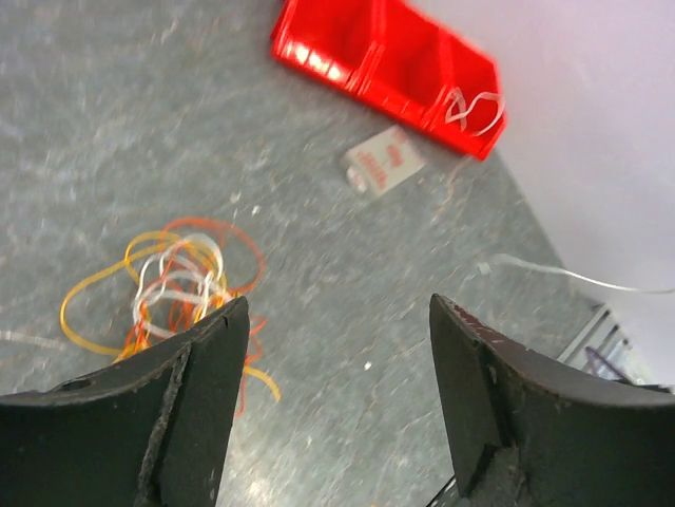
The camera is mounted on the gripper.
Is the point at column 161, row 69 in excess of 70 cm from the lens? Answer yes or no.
no
